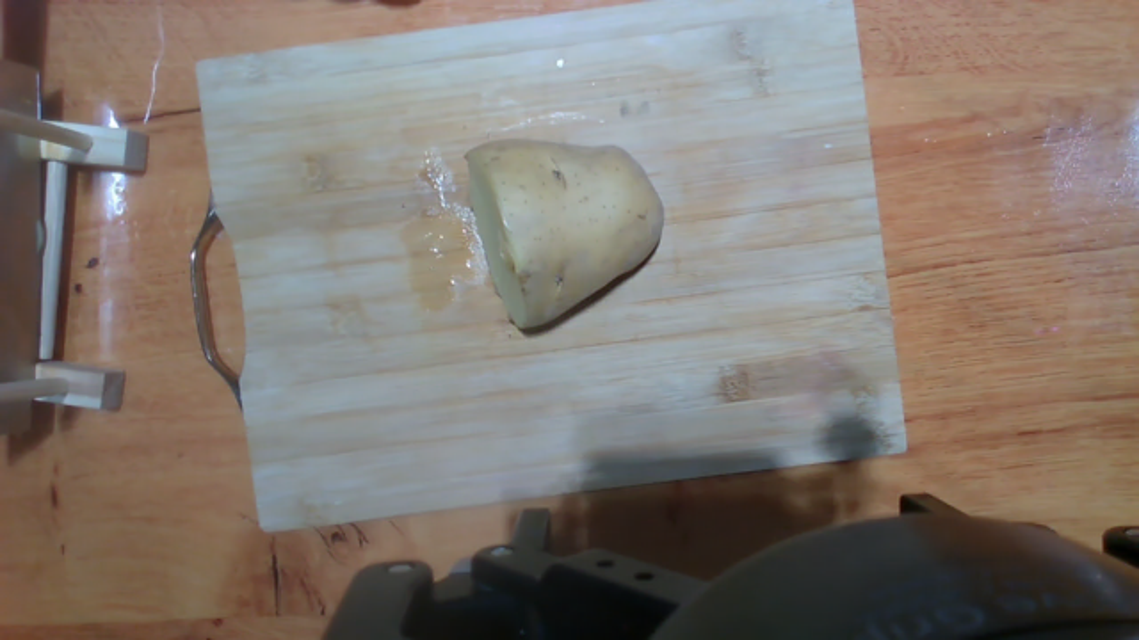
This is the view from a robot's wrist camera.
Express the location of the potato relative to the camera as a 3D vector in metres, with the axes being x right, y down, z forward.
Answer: (-0.006, -0.051, 0.352)
